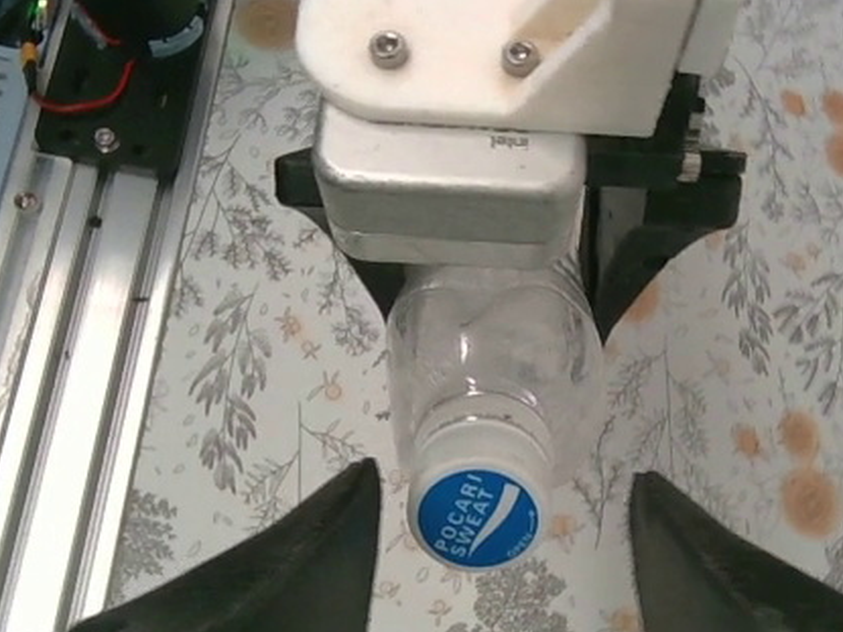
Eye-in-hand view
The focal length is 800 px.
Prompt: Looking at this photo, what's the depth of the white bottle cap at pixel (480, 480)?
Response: 0.16 meters

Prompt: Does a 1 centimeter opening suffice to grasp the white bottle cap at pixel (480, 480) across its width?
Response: no

